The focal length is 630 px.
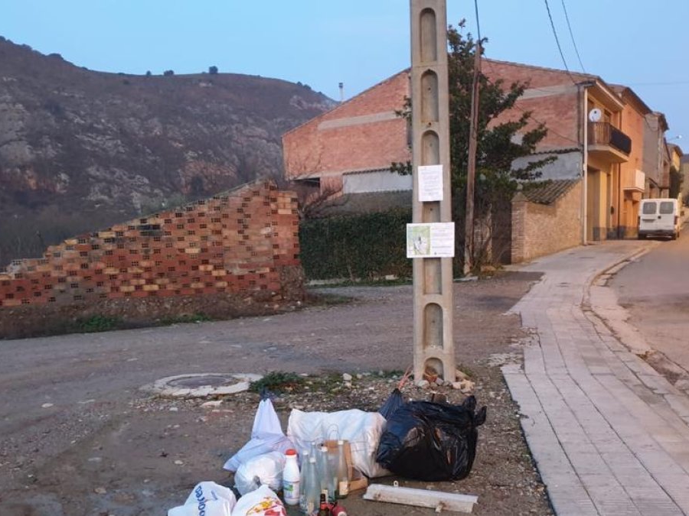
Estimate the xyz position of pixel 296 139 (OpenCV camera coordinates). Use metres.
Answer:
(-3.00, -7.51, 40.03)

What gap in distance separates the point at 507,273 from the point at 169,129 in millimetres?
61932

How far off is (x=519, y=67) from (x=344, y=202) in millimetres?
10474

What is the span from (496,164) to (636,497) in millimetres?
16676

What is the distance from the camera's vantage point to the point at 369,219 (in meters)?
21.4

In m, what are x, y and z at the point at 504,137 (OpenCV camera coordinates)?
(4.81, -3.62, 18.59)

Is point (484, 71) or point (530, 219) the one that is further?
point (484, 71)

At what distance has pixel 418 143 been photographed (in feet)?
19.6

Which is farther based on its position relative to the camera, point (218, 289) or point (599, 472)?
point (218, 289)

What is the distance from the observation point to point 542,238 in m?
23.7

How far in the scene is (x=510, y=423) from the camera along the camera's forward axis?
5.03 m

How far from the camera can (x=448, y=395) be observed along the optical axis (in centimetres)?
578

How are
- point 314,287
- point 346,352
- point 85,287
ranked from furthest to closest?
point 314,287 > point 85,287 > point 346,352

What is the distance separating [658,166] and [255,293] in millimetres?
45265

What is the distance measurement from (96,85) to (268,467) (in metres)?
82.9

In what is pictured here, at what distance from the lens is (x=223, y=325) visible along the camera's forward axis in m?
11.2

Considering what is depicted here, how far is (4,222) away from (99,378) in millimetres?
38194

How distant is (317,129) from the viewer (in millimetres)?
38135

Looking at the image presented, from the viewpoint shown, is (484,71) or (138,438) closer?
(138,438)

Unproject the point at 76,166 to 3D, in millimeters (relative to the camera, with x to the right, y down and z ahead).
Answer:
(-22854, -7851, 55223)

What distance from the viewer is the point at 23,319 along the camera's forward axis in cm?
1110

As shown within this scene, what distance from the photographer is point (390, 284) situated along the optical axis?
1847 cm

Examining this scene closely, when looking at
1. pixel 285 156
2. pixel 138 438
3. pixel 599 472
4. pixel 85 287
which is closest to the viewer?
pixel 599 472
